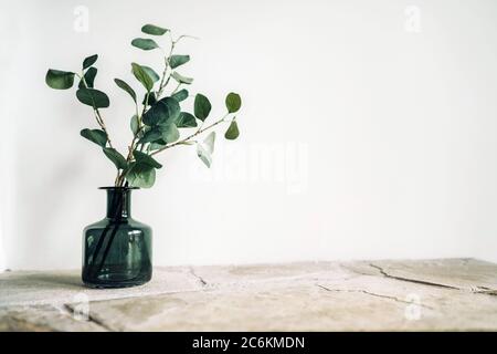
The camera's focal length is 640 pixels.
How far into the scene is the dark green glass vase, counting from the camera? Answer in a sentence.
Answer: It's about 1.07 m away.
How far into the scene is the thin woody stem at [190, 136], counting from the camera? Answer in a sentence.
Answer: It's about 1.19 m away.
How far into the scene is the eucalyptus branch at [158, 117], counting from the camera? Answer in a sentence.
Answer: It's about 1.05 m away.
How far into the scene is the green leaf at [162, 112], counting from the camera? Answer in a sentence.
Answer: It's about 1.04 m away.
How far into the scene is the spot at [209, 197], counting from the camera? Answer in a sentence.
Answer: It's about 1.32 m away.
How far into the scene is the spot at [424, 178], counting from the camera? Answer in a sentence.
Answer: It's about 1.44 m away.
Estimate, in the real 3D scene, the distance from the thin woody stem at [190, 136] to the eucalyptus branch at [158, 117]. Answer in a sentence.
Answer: They're about 0.15 m apart.
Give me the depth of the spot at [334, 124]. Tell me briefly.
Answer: About 1.39 m from the camera.
